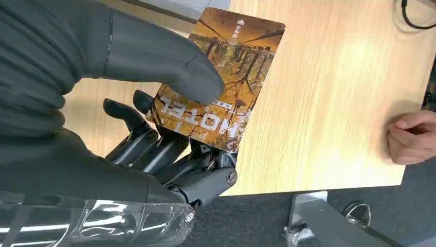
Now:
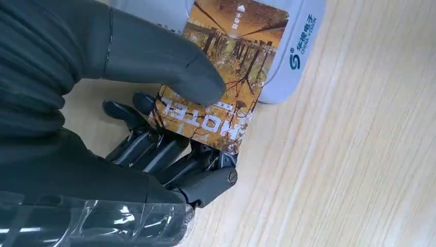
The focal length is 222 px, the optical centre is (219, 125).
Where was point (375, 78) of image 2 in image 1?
[278, 9]
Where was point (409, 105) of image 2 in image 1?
[302, 28]
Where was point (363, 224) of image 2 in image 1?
[286, 118]
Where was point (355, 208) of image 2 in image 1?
[279, 107]
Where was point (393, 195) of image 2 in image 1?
[301, 95]
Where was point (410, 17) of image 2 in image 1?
out of view
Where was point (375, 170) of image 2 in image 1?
[288, 77]
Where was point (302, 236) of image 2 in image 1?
[247, 132]
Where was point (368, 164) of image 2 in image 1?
[283, 74]
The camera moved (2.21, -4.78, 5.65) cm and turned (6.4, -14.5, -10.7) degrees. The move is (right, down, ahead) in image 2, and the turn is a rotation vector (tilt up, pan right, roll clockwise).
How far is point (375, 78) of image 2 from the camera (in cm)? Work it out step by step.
Match in image 1: (278, 9)
Lens distortion: small
Corrected for the turn = (278, 9) rotated by (-6.4, 14.5, 10.7) degrees = (360, 46)
Shift in y = 46 - 78 = -32 px
Pixels from centre = 46 - 125 = -79 px
Depth = (focal length * move down - pixels from centre * move ahead) / shift = (222 * (-4.78) - (-79) * 5.65) / (-32) = (-1061.16 - (-446.35)) / (-32) = -614.81 / (-32) = 19.2 cm
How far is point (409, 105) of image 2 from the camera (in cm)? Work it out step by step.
Match in image 1: (302, 28)
Lens distortion: small
Corrected for the turn = (302, 28) rotated by (-6.4, 14.5, 10.7) degrees = (386, 68)
Shift in y = 68 - 105 = -37 px
Pixels from centre = 68 - 125 = -57 px
Depth = (focal length * move down - pixels from centre * move ahead) / shift = (222 * (-4.78) - (-57) * 5.65) / (-37) = (-1061.16 - (-322.05)) / (-37) = -739.11 / (-37) = 20.0 cm
